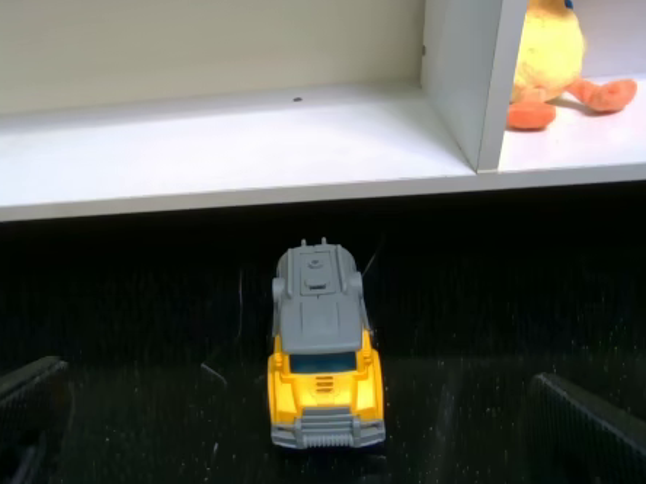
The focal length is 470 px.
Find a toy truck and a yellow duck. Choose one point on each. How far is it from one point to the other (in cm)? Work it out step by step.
Toy truck: pixel (326, 372), depth ≈ 22.6 cm
Yellow duck: pixel (552, 48), depth ≈ 31.9 cm
Difference across the image ≈ 25.7 cm
Depth difference = 31.9 − 22.6 = 9.3 cm
Straight-line distance = √(difference across the image² + depth difference²) = √(25.7² + 9.3²) = 27.3 cm
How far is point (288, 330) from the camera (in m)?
0.232
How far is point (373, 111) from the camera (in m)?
0.379
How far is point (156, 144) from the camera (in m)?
0.372
